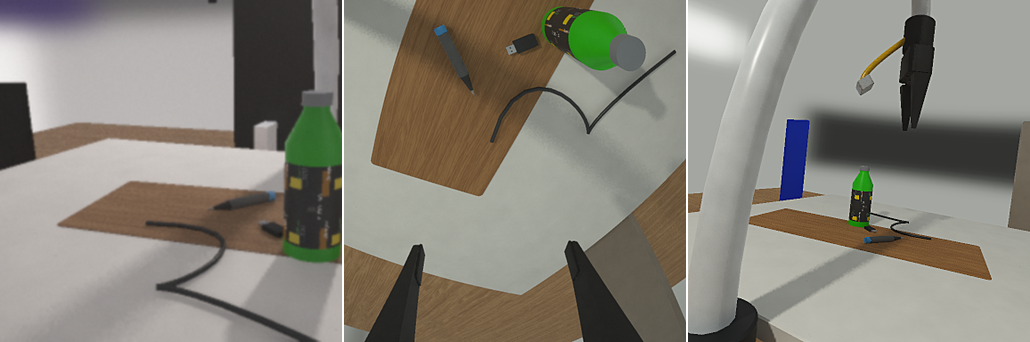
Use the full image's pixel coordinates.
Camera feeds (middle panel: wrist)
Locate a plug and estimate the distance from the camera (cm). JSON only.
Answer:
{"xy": [522, 44], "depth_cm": 31.4}

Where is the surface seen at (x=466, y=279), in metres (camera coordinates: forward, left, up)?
(0.674, 0.131, -0.313)

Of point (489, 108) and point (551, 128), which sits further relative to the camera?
point (551, 128)

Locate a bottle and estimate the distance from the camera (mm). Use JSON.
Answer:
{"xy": [593, 38], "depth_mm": 199}

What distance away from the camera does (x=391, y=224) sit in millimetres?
495

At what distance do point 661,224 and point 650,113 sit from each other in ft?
6.904

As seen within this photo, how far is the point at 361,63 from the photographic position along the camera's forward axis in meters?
0.292

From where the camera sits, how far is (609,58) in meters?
0.198

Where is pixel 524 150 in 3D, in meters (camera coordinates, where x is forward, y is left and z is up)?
(0.431, -0.016, 0.036)

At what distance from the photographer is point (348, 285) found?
205.3 cm

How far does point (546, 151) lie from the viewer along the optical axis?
1.443ft

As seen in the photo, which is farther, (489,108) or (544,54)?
(489,108)

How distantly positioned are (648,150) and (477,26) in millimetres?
401

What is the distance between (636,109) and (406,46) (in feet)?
1.275

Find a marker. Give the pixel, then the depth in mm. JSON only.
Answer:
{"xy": [453, 56], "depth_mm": 302}

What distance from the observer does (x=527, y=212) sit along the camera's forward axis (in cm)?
52.9

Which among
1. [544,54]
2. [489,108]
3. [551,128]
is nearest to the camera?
[544,54]

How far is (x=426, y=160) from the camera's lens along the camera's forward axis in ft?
1.348

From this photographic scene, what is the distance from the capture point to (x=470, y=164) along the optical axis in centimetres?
43.1

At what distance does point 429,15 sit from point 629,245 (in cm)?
162.1
